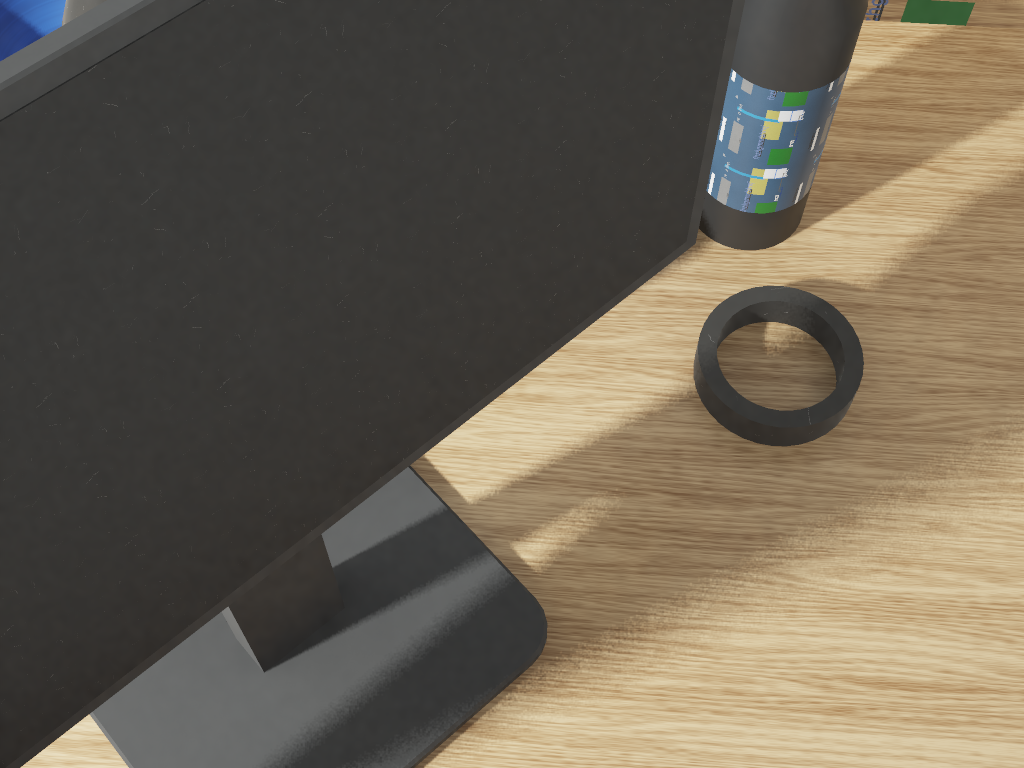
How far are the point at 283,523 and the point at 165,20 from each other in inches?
11.41

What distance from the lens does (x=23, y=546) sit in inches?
17.85

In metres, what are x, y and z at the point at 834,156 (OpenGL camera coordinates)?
(0.217, 0.153, -0.901)

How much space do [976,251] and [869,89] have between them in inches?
5.75

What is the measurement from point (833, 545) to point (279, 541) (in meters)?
0.33

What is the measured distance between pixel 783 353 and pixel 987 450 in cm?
13.2

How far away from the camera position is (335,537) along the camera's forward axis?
0.76 meters

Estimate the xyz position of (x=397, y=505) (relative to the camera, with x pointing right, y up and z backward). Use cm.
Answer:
(-6.5, -6.9, -76.5)

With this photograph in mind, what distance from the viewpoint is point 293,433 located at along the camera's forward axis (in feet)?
1.75

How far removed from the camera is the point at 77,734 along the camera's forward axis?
2.331 feet

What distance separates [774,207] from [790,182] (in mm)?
23

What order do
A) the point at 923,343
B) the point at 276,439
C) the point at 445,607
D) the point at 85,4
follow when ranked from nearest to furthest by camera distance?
the point at 276,439 < the point at 85,4 < the point at 445,607 < the point at 923,343

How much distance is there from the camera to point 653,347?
0.83 metres

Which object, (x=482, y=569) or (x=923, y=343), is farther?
(x=923, y=343)

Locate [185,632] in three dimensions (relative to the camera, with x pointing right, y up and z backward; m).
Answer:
(-0.144, -0.110, -0.590)

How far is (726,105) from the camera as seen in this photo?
2.511ft

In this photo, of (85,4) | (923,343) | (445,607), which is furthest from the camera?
(923,343)

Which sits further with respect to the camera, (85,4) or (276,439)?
(85,4)

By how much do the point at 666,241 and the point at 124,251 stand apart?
0.34 meters

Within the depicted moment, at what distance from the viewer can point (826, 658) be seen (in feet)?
2.40

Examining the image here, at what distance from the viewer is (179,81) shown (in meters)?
0.35

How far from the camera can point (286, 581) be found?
0.65m

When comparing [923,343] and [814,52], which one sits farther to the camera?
[923,343]
